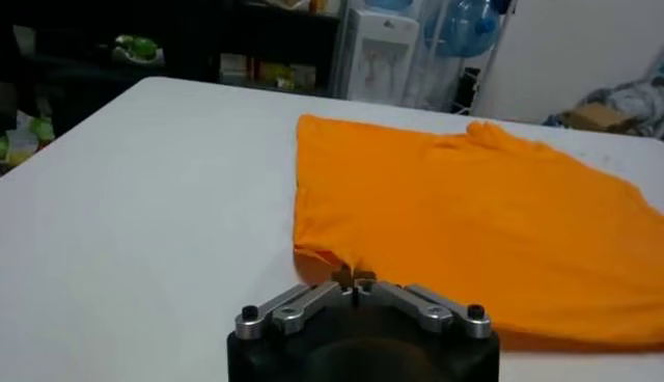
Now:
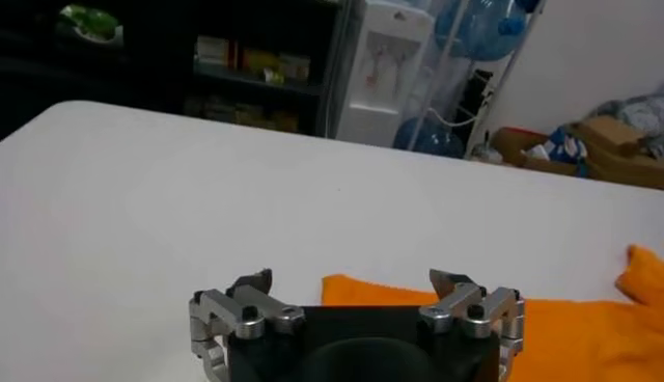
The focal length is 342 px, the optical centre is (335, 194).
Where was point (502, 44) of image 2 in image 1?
[480, 41]
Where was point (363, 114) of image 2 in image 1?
hidden
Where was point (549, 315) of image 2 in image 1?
[441, 170]
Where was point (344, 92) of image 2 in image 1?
[346, 92]
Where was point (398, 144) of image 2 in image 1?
hidden
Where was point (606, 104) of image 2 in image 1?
[595, 92]
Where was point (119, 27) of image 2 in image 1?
[159, 49]
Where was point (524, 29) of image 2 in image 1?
[498, 29]
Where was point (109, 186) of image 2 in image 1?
[183, 112]
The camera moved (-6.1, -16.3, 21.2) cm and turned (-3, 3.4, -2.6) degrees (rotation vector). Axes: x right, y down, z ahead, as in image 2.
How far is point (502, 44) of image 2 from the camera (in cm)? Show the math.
In image 1: (480, 41)
Lens distortion: small
Corrected for the turn = (480, 41) rotated by (3, -3.4, 2.6) degrees = (467, 29)
Parallax in x = 467 - 502 = -35 px
Pixels from centre = 467 - 335 = 132 px
Depth = (focal length * move right - pixels from centre * move ahead) / parallax = (342 * (-6.1) - 132 * 21.2) / (-35) = (-2086.2 - 2798.4) / (-35) = -4884.6 / (-35) = 139.6 cm
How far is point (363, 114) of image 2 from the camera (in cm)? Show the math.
In image 1: hidden, so can't triangulate
Estimated depth: about 157.3 cm
